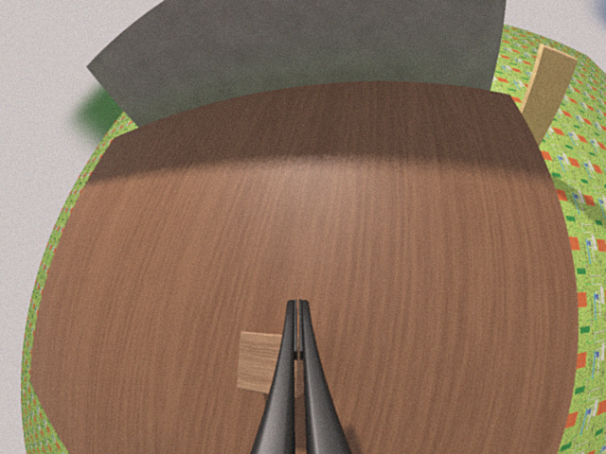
Input: Checking: how far is the cube at (263, 362) from my camera right now?
Output: about 15.4 cm
Input: Estimate the distance that separates the cube at (263, 362) and the surface at (314, 117).
Output: about 31.1 cm
Input: how much farther is the surface at (374, 58) compared to the surface at (460, 119)
Output: about 12.2 cm
Input: depth of the surface at (210, 364)
Output: about 20.5 cm
